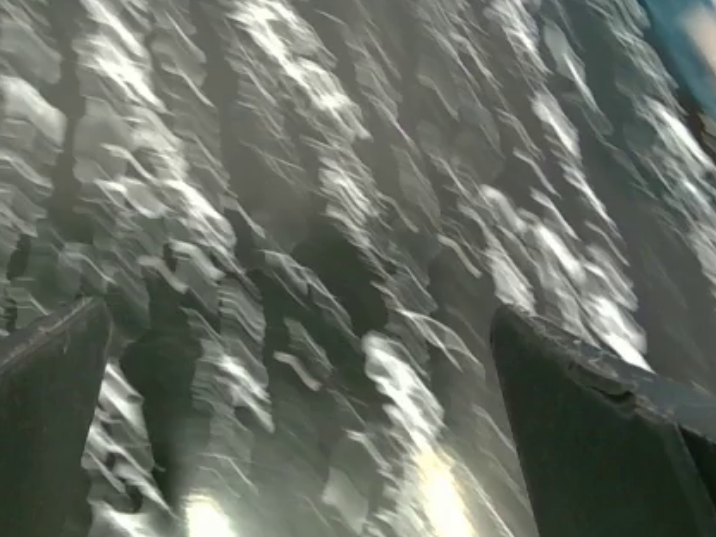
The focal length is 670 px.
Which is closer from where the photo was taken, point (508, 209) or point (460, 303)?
point (460, 303)

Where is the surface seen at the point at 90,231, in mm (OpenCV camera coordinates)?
(-146, -20, 355)

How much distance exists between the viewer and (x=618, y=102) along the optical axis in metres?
0.560

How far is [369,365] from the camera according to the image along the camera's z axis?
1.268 ft

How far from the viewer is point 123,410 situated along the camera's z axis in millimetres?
327

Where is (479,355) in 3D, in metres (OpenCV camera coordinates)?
(0.073, 0.052, 0.416)

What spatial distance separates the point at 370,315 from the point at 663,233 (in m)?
0.256

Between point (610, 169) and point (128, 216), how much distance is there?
360 mm

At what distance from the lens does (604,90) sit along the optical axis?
22.04 inches

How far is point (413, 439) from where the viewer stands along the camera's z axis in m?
0.380

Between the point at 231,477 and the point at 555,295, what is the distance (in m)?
0.244

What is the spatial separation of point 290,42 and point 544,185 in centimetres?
20.8

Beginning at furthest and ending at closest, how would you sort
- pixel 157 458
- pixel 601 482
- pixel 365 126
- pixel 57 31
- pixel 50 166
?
1. pixel 365 126
2. pixel 57 31
3. pixel 50 166
4. pixel 157 458
5. pixel 601 482

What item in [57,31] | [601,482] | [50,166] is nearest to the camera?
[601,482]

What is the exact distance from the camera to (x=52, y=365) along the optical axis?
122 millimetres

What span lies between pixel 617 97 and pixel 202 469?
44.2cm

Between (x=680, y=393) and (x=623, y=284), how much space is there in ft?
1.328

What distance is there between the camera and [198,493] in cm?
32.7

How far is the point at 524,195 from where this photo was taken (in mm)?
481

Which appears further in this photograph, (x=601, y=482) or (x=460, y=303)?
(x=460, y=303)

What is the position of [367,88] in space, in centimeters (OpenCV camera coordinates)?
(0.6, -12.6, 46.8)

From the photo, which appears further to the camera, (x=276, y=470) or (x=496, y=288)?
(x=496, y=288)

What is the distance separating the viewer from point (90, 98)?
38.6 cm
